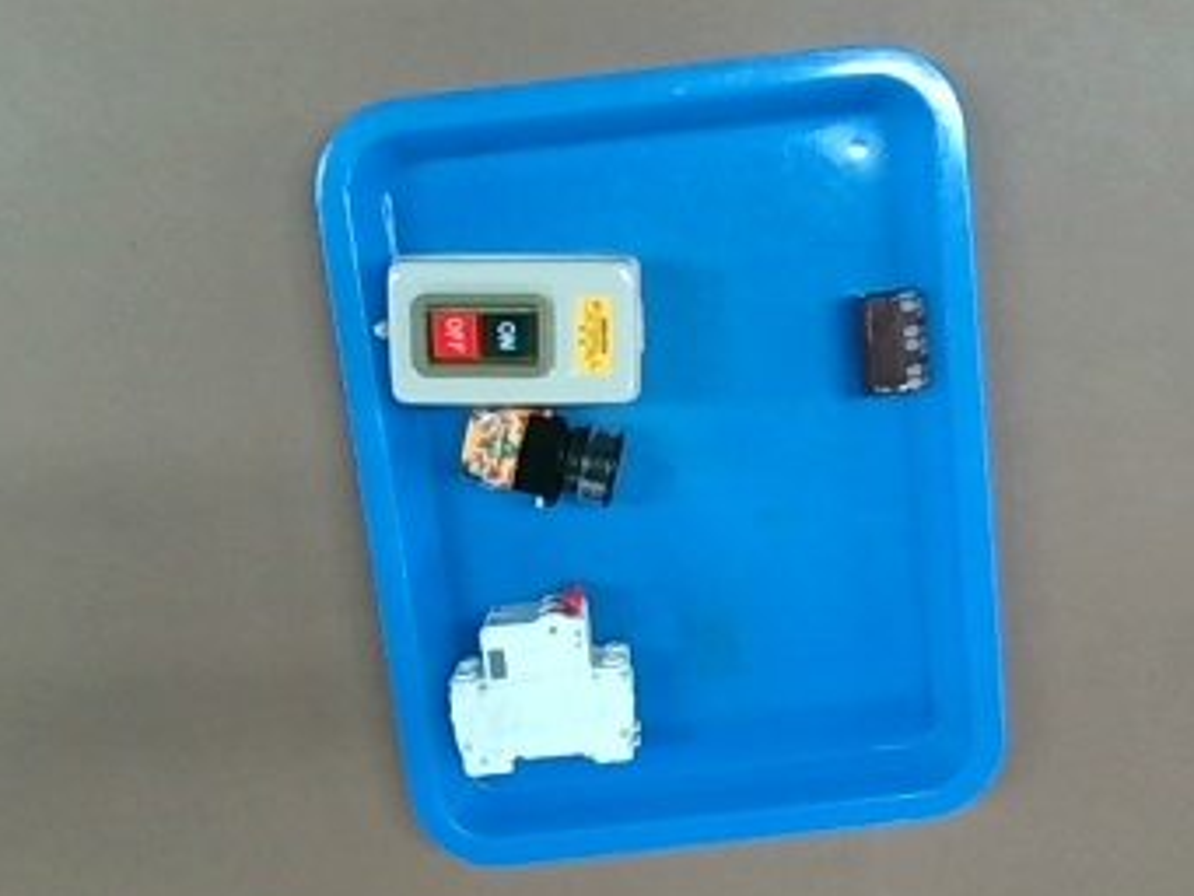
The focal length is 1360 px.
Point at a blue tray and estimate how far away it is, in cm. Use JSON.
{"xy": [793, 572], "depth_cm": 61.0}
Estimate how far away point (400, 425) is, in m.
0.57
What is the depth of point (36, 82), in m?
0.56
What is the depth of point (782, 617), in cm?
61.4
